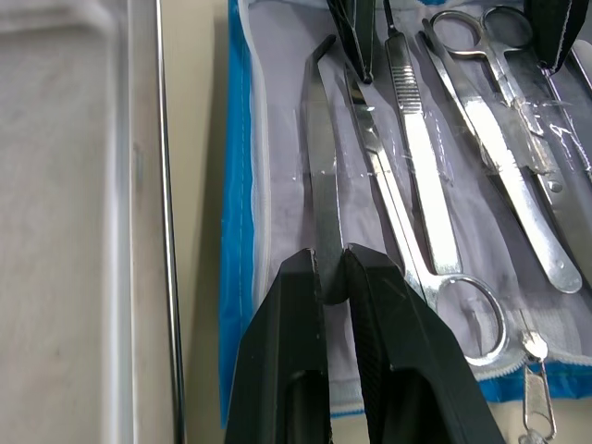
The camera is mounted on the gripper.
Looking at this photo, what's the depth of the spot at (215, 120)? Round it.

15 centimeters or so.

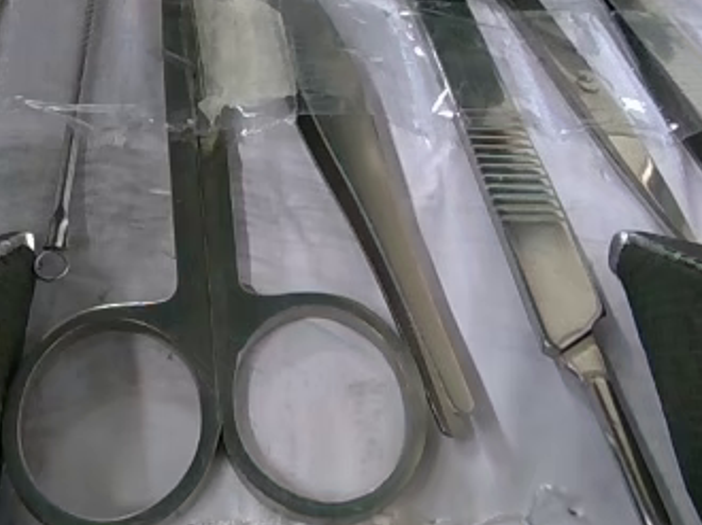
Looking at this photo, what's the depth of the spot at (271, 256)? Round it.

11 centimeters or so.

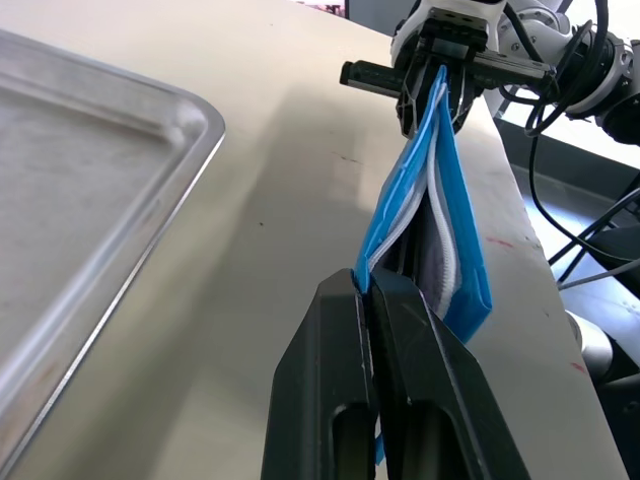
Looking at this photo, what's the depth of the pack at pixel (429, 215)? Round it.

13 centimeters or so.

